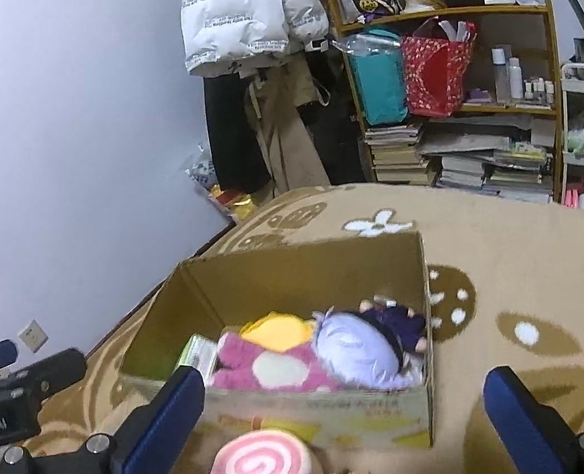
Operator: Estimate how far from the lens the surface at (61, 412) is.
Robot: 390 mm.
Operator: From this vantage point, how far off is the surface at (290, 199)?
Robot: 718 mm.
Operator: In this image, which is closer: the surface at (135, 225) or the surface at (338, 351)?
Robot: The surface at (338, 351).
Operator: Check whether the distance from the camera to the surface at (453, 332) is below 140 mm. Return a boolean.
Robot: False
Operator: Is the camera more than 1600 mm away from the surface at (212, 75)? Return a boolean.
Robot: False
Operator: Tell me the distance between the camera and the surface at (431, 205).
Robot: 511 mm.
